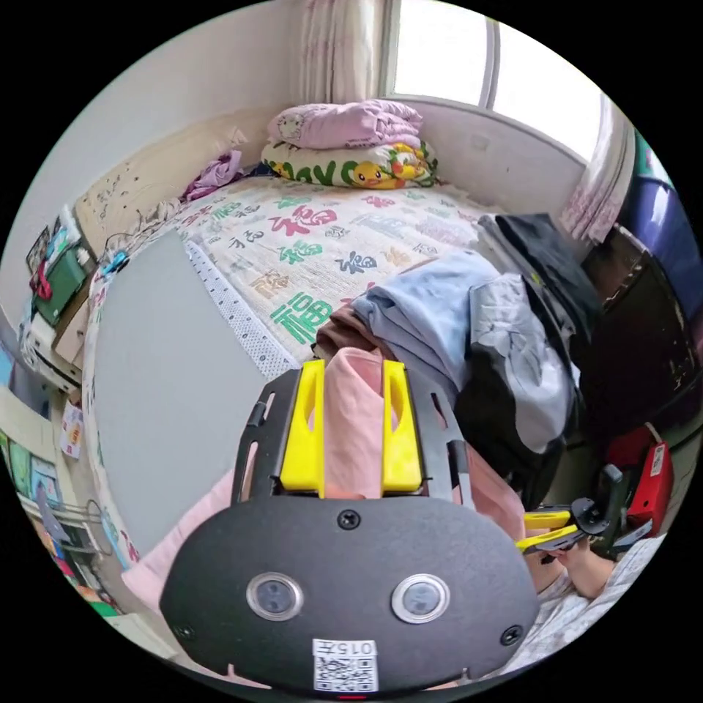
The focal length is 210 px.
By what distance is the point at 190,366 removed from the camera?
284 mm

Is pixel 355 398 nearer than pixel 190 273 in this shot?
Yes

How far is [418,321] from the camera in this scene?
0.23m

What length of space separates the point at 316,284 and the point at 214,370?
0.25 m

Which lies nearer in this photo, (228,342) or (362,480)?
(362,480)

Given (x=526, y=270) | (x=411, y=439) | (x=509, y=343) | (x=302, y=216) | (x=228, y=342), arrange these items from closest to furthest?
(x=411, y=439) → (x=509, y=343) → (x=228, y=342) → (x=526, y=270) → (x=302, y=216)

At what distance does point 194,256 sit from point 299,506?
0.76 m

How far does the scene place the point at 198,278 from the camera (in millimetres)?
421

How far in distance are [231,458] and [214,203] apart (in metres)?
1.35

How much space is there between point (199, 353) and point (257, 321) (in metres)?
0.12

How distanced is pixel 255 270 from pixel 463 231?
28.06 inches

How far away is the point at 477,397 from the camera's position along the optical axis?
0.20 m

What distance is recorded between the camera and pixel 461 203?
805 millimetres

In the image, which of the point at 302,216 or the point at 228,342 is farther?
the point at 302,216

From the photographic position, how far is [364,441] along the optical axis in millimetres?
219

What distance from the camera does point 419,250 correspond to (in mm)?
491

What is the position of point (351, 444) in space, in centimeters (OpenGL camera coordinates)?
(-0.3, -9.6, -21.9)

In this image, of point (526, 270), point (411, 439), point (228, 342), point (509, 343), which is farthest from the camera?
point (526, 270)

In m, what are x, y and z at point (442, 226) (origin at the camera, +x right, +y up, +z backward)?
(0.313, 0.469, -0.604)

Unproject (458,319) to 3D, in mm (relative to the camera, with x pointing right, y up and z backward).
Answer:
(130, 49, -237)

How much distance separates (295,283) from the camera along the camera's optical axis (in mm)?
397

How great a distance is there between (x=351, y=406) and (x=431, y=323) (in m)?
0.14

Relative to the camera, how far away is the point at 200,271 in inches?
17.25
